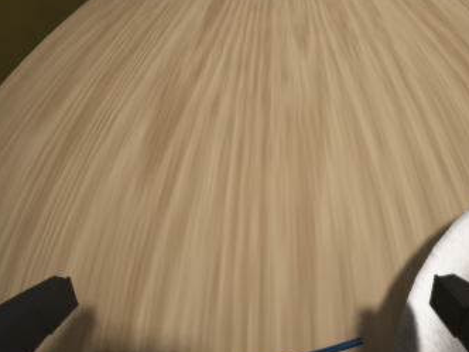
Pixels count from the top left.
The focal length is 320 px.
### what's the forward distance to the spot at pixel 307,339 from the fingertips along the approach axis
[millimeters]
20 millimeters

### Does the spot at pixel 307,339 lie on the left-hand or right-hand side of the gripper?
right

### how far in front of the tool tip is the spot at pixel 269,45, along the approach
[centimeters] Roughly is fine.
19 centimeters

